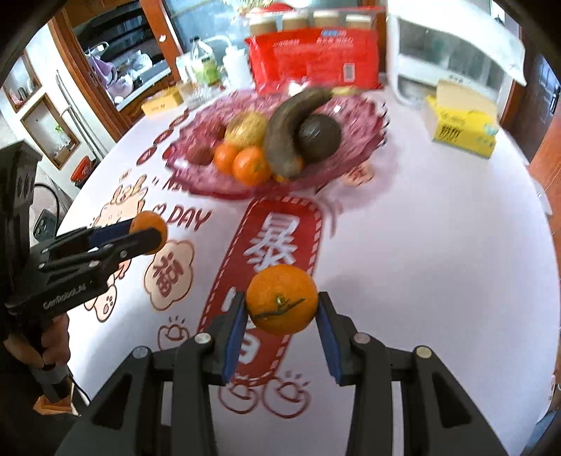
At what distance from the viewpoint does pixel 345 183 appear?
249mm

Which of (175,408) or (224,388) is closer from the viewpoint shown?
(175,408)

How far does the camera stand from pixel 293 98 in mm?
206

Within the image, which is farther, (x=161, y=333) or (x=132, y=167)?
(x=132, y=167)

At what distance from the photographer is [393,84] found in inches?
11.88

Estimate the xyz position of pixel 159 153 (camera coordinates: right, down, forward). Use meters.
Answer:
(-0.263, -0.190, 0.380)

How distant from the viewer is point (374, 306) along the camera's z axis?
0.178m

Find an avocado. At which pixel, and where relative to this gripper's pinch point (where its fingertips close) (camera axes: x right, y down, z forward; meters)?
(320,137), offset (0.041, -0.149, 0.080)

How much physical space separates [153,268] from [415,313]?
305mm

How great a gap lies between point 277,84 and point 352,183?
0.732ft

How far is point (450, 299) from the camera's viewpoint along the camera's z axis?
0.529 ft

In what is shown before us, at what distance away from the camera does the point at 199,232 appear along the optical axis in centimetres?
25.3

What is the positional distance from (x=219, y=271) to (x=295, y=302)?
0.139 metres

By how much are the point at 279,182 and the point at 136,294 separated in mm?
230

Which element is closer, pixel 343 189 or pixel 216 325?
pixel 216 325

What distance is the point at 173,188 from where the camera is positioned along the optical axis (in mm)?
307

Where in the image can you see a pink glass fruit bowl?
(358,116)

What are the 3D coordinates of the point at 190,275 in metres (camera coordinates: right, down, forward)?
(-0.104, 0.039, 0.226)

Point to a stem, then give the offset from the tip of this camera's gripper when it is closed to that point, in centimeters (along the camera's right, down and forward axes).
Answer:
(281, 302), offset (-0.1, -0.6, -2.6)

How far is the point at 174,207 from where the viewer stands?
28.4cm
